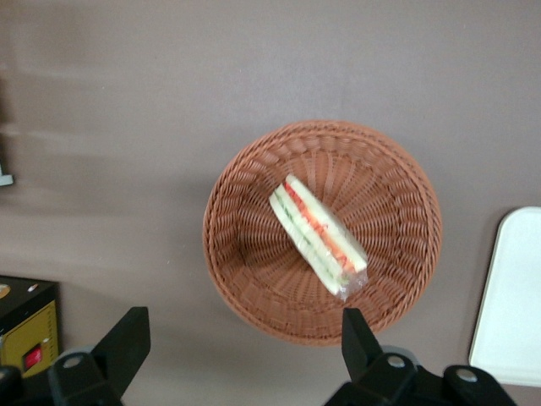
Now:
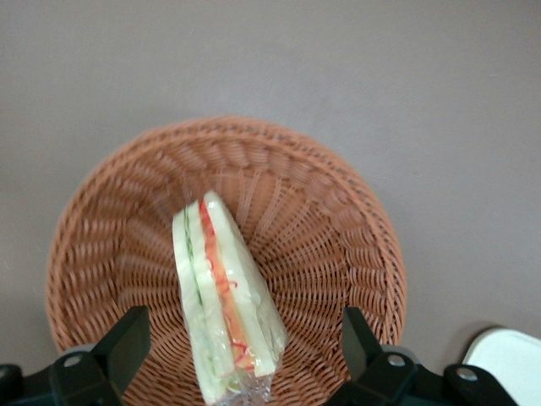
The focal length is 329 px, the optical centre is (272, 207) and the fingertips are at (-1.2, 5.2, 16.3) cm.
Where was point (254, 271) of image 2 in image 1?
[334, 216]
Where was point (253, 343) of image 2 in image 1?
[349, 254]
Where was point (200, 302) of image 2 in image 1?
[309, 242]
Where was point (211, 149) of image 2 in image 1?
[281, 147]
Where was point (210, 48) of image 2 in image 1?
[255, 78]
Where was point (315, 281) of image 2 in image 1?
[374, 213]
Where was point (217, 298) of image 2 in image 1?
[318, 237]
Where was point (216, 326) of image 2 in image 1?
[324, 251]
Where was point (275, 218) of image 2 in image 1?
[335, 179]
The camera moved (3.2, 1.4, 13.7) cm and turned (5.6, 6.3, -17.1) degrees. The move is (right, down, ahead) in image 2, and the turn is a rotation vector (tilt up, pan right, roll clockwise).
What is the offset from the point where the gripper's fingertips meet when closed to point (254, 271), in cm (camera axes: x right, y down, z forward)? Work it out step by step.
In image 1: (334, 216)
Lens distortion: small
With the camera's turn undone = (334, 216) rotated by (-5.6, -6.3, 17.1) degrees = (288, 260)
Disparity in x = 288 - 254 = 34 px
Pixels from centre = 288 - 272 = 16 px
Depth = (focal length × move right - pixels from centre × move ahead) / disparity = (329 × 3.2 - 16 × 13.7) / 34 = (1052.8 - 219.2) / 34 = 833.6 / 34 = 24.5 cm
Right of the camera = (x - centre x) × depth / focal length = (254 - 272) × 24.5 / 329 = -1.3 cm
Down from the camera = (y - centre y) × depth / focal length = (271 - 207) × 24.5 / 329 = 4.8 cm
Offset = (right, down, depth) - fingertips = (-1.3, 4.8, 24.5) - (-1.2, 5.2, 16.3) = (-0.1, -0.4, 8.2) cm
If I closed now, would that point be between the fingertips? no
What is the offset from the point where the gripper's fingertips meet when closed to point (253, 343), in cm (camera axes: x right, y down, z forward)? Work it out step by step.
In image 1: (349, 254)
Lens distortion: small
With the camera's turn undone = (349, 254) rotated by (-5.6, -6.3, 17.1) degrees = (291, 301)
Disparity in y = 301 - 343 = -42 px
Pixels from centre = 301 - 207 = 94 px
Depth = (focal length × move down - pixels from centre × move ahead) / disparity = (329 × 1.4 - 94 × 13.7) / (-42) = (460.6 - 1287.8) / (-42) = -827.2 / (-42) = 19.7 cm
Right of the camera = (x - centre x) × depth / focal length = (253 - 272) × 19.7 / 329 = -1.1 cm
Down from the camera = (y - centre y) × depth / focal length = (343 - 207) × 19.7 / 329 = 8.1 cm
Offset = (right, down, depth) - fingertips = (-1.1, 8.1, 19.7) - (-1.2, 5.2, 16.3) = (0.1, 2.9, 3.4) cm
If I closed now, would that point be between the fingertips? no
